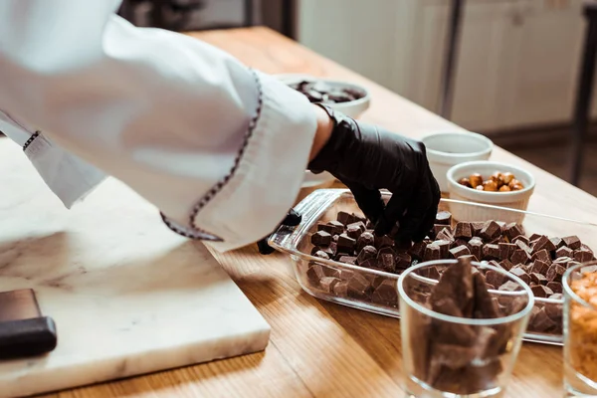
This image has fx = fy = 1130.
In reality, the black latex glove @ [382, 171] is 8.0 centimetres wide.
